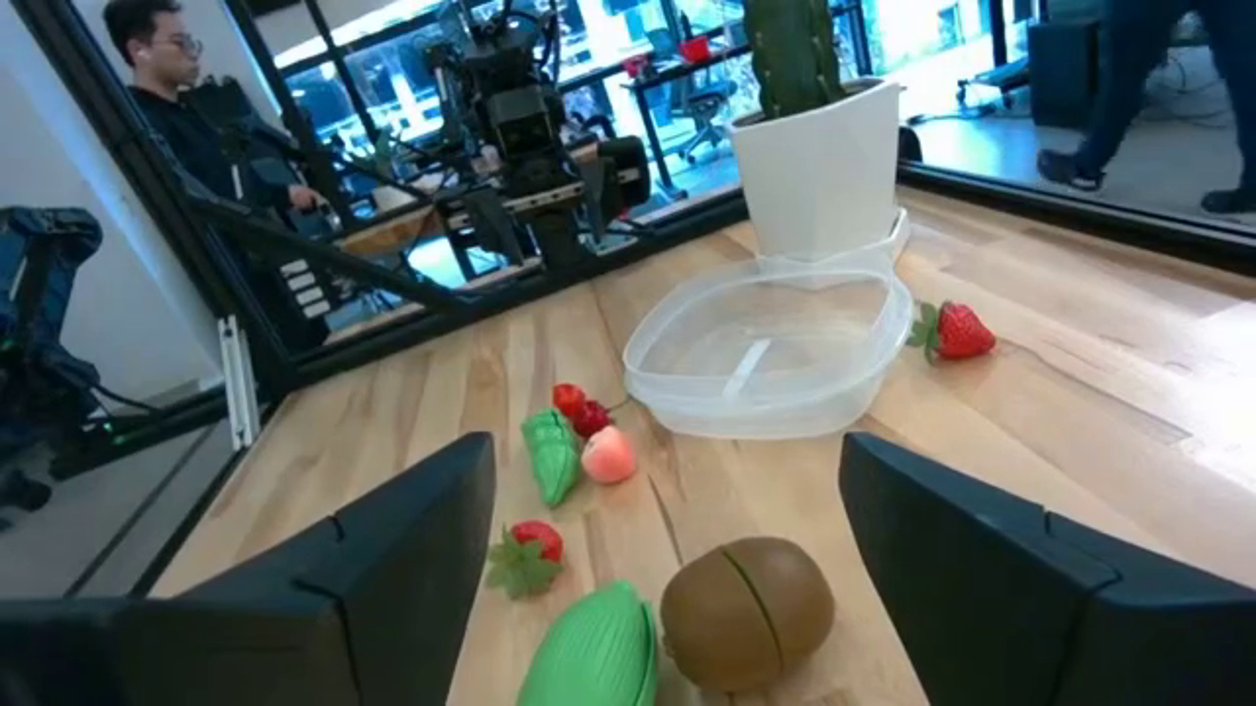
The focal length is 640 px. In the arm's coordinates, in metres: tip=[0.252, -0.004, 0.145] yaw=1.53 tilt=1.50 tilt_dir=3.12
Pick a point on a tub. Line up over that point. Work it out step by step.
Tub: pixel (772, 353)
Going straight down, the gripper lands: below the picture
Gap right in the picture ≈ 0.047 m
Gap up in the picture ≈ 0.314 m
Picture right, in the arm's axes = (cos(yaw), sin(yaw)) = (cos(1.53), sin(1.53)) = (0.041, 0.999)
Picture up, in the arm's axes = (-sin(yaw), cos(yaw)) = (-0.999, 0.041)
Move = gap right · picture right + gap up · picture up = 0.047 · (0.041, 0.999) + 0.314 · (-0.999, 0.041) = (-0.312, 0.060) m
New position = tip + move = (0.252, -0.004) + (-0.312, 0.060) = (-0.060, 0.056) m
Distance to move = √((-0.312)² + 0.060²) = 0.318 m
Lined up to begin with (within 0.02 m)? 0.318 ≥ 0.02, so no
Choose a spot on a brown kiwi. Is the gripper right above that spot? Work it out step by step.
Brown kiwi: pixel (746, 612)
Going straight down, the gripper lands: below the picture
Gap right in the picture ≈ -0.006 m
Gap up in the picture ≈ 0.069 m
Picture right, in the arm's axes = (cos(yaw), sin(yaw)) = (cos(1.53), sin(1.53)) = (0.041, 0.999)
Picture up, in the arm's axes = (-sin(yaw), cos(yaw)) = (-0.999, 0.041)
Move = gap right · picture right + gap up · picture up = -0.006 · (0.041, 0.999) + 0.069 · (-0.999, 0.041) = (-0.069, -0.003) m
New position = tip + move = (0.252, -0.004) + (-0.069, -0.003) = (0.183, -0.007) m
Distance to move = √((-0.069)² + (-0.003)²) = 0.069 m
Lined up (within 0.02 m)? 0.069 ≥ 0.02, so no
